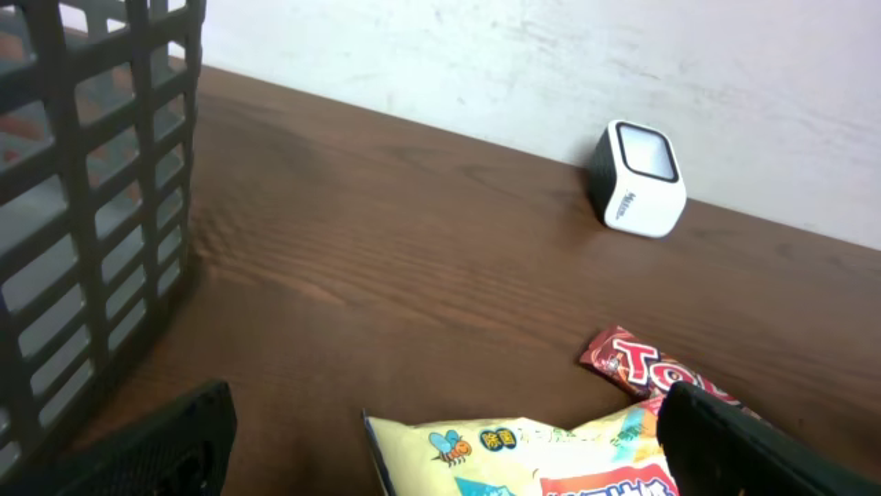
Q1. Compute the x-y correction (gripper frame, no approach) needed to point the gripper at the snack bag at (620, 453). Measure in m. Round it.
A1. Shift 0.09 metres right and 0.12 metres down.

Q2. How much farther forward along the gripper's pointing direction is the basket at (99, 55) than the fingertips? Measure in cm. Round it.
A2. About 7 centimetres.

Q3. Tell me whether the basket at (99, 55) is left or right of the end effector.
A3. I'd say left.

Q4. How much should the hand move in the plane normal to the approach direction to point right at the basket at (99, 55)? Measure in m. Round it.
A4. Go 0.10 metres left and 0.07 metres up.

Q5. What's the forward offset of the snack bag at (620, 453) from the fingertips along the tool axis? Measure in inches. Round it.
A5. Approximately 4 inches.

